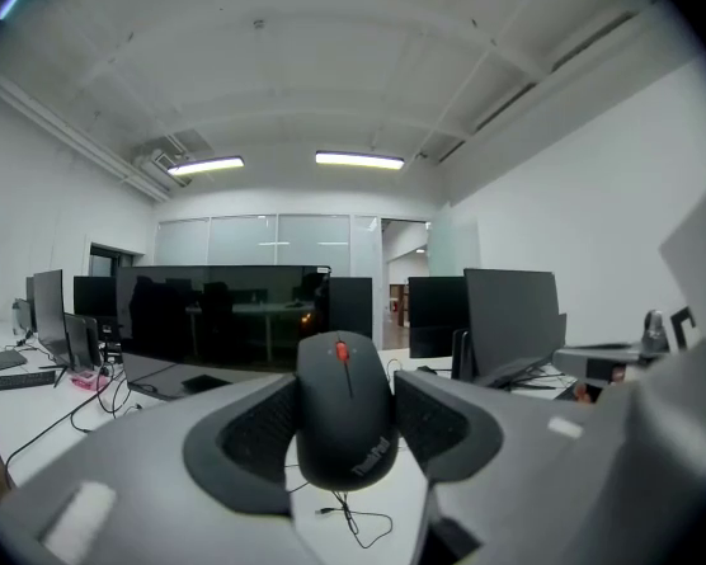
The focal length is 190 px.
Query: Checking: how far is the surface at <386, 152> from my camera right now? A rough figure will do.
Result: 2.9 m.
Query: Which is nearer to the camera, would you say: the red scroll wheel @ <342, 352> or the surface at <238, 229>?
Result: The red scroll wheel @ <342, 352>.
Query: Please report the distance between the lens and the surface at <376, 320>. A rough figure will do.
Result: 2.9 m.
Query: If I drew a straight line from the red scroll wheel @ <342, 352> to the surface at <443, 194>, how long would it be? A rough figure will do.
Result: 3.8 m.
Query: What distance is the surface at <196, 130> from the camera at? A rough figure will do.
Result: 1.9 m.
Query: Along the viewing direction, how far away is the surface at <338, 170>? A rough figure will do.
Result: 2.8 m.
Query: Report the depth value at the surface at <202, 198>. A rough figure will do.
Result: 2.5 m.
